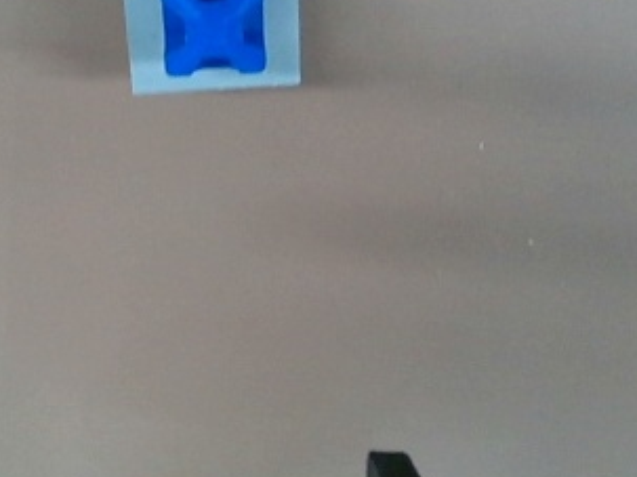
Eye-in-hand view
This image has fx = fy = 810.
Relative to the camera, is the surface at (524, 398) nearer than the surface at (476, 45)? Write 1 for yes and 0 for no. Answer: 0
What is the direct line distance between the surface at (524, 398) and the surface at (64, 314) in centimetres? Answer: about 34.1 cm
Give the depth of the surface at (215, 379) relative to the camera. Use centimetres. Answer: about 59.4 cm
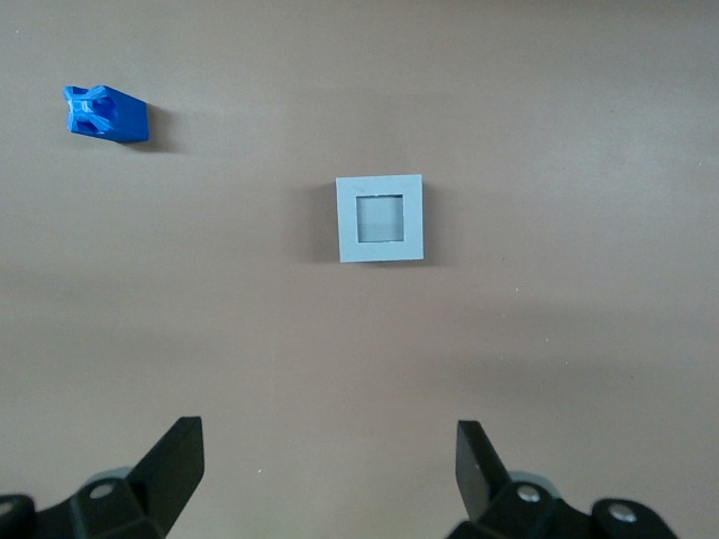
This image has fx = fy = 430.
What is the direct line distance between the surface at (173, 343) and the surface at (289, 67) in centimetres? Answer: about 37.4 cm
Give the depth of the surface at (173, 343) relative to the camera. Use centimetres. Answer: about 56.2 cm
